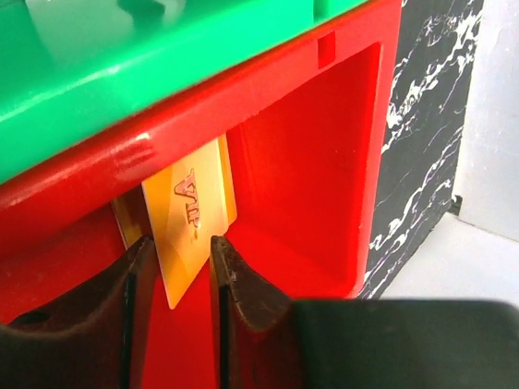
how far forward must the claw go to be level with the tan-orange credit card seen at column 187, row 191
0.7 inches.

